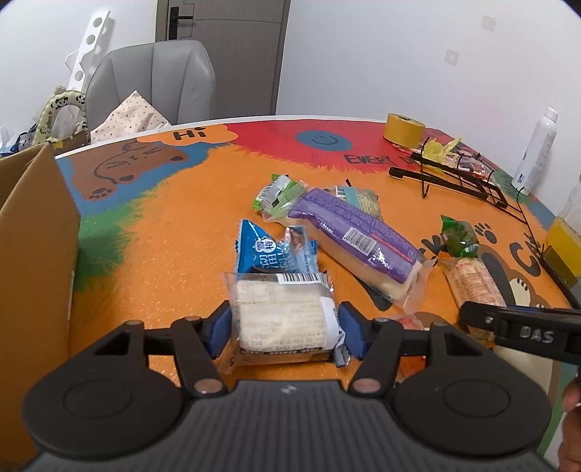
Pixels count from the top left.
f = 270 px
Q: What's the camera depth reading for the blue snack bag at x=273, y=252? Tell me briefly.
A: Around 0.180 m.
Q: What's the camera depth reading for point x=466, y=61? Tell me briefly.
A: Around 0.576 m.
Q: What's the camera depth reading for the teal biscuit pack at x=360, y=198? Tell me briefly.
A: Around 0.261 m.
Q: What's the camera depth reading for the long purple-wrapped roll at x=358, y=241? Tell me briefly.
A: Around 0.195 m.
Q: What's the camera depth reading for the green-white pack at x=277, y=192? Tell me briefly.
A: Around 0.241 m.
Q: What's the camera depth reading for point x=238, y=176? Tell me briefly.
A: Around 0.307 m.
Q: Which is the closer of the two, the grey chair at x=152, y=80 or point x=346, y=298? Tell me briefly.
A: Looks like point x=346, y=298.
